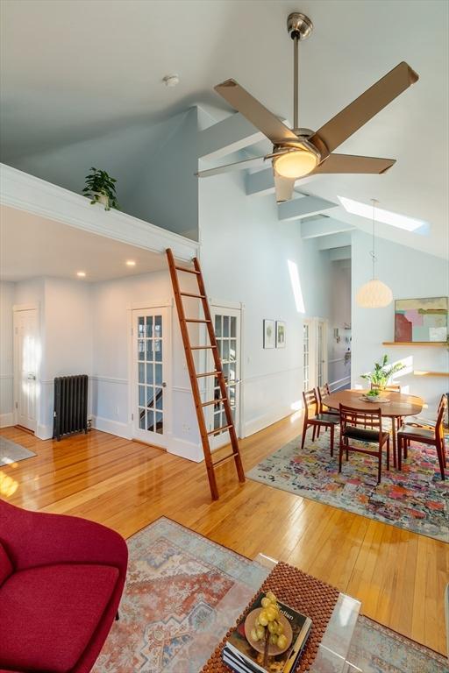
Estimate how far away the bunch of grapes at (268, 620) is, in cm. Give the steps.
Edge pixels: (269, 591), (281, 649)
Physical size: about 23.7 cm
Size in the image = sqrt((281 - 269)^2 + (649 - 591)^2) = 59 px
Focal length: about 310 px
Distance = focal length * physical size / size in the image = 310 * 23.7 / 59 = 124.5 cm
